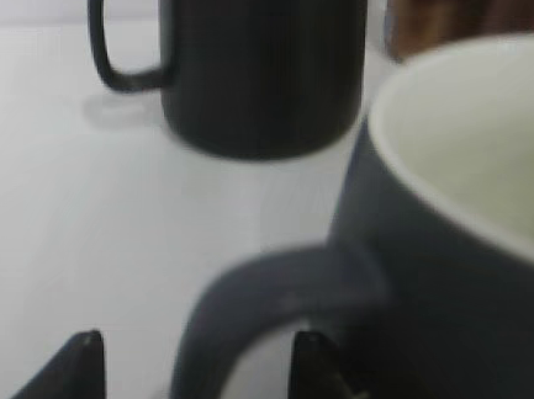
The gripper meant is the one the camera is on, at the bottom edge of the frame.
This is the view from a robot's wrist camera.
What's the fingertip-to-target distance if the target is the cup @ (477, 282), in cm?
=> roughly 5.8 centimetres
